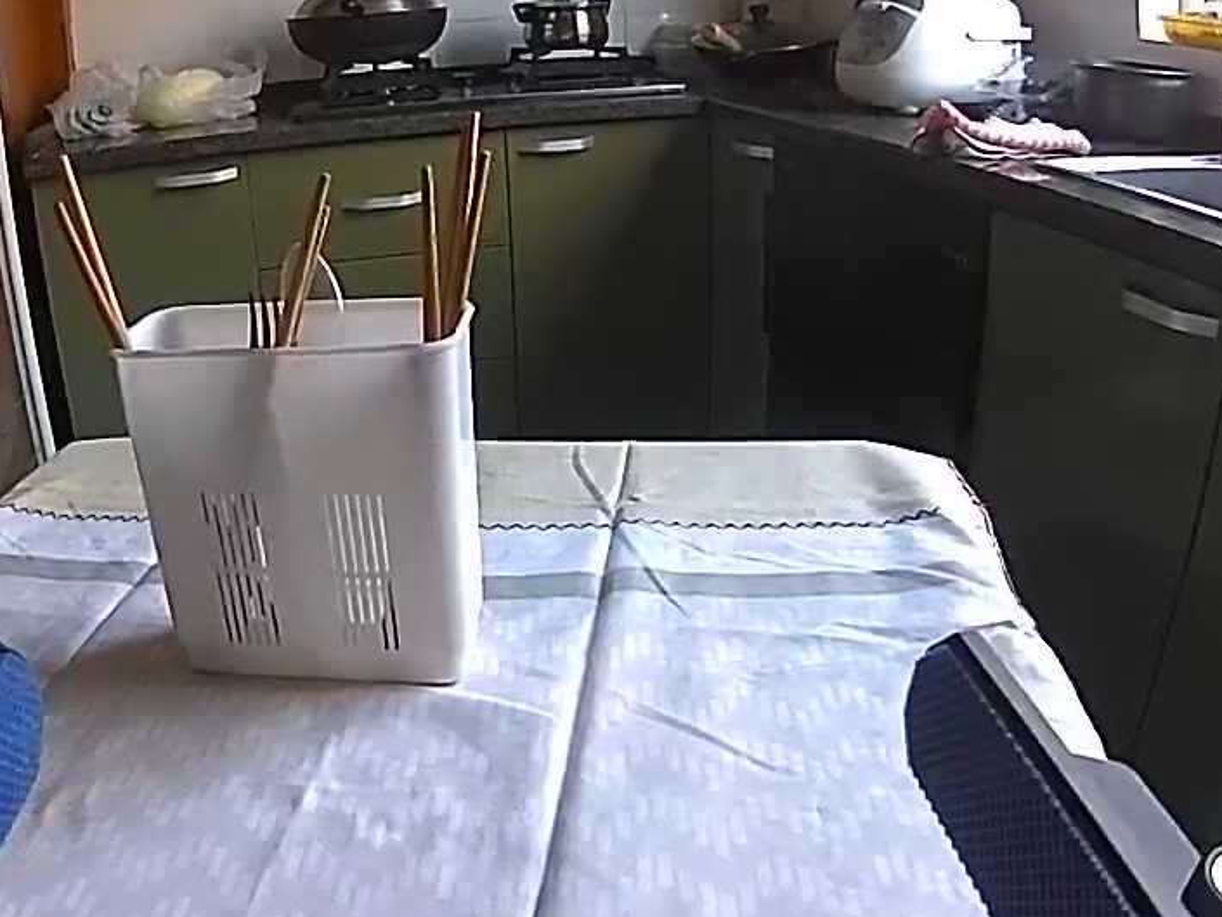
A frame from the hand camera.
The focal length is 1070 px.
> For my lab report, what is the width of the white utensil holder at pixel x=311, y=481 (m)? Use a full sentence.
For the white utensil holder at pixel x=311, y=481, the width is 0.140 metres.
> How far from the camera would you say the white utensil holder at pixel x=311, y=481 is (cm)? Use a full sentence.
Measured from the camera, the white utensil holder at pixel x=311, y=481 is 42.0 centimetres away.
